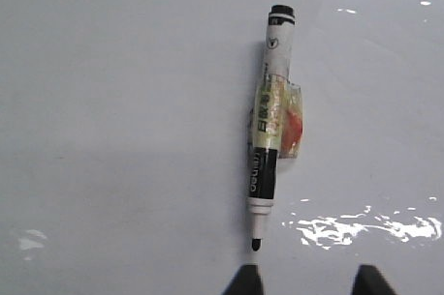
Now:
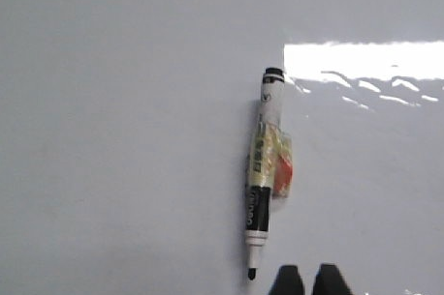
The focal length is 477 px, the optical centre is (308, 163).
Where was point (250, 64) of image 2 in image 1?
out of view
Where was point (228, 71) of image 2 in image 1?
[227, 4]
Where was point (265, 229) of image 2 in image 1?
[270, 197]
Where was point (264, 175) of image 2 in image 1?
[270, 136]
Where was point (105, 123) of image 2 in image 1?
[84, 68]
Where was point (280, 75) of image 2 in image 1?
[290, 15]
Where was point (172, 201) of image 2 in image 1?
[166, 160]
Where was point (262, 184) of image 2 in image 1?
[267, 146]
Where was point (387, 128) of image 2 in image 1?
[412, 75]
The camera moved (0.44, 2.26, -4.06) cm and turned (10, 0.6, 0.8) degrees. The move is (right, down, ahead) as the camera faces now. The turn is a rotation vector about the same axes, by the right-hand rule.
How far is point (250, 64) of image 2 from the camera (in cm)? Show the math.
Same point in image 1: out of view, so can't triangulate
Depth ≈ 34.4 cm
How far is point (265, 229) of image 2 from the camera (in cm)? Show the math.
Same point in image 1: (270, 197)
Lens distortion: small
Without the rotation = (270, 197) rotated by (-10, -0.6, -0.8) degrees = (265, 283)
Shift in y = 283 − 229 = 54 px
Pixels from centre = 283 − 163 = 120 px
Depth = (focal length × move down − pixels from centre × move ahead) / shift = (477 × 2.26 − 120 × (-4.06)) / 54 = (1078.02 − (-487.2)) / 54 = 1565.22 / 54 = 29.0 cm
